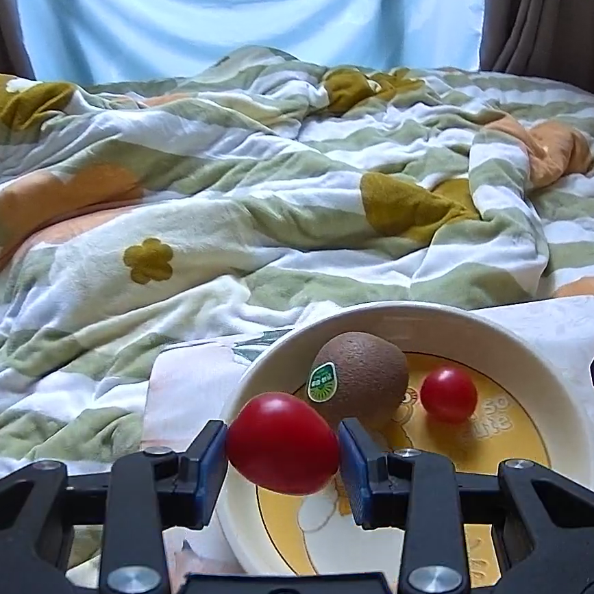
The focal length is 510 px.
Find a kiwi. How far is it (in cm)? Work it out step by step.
Position in the image: (357, 377)
Edge pixels: (313, 365), (402, 400)
Span in pixels = sqrt((402 - 313)^2 + (400 - 365)^2) = 96 px
Real span ≈ 4.8 cm
Depth = focal length * real span / span in pixels = 510 * 4.8 / 96 = 25.5 cm
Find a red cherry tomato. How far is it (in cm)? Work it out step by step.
Position in the image: (449, 395)
Edge pixels: (436, 420), (462, 370)
Span in pixels = sqrt((462 - 436)^2 + (420 - 370)^2) = 56 px
Real span ≈ 2.9 cm
Depth = focal length * real span / span in pixels = 510 * 2.9 / 56 = 26.4 cm
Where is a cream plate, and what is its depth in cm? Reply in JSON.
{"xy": [525, 414], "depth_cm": 26.1}
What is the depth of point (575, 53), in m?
1.102
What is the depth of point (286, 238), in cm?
65.8
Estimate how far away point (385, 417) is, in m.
0.248
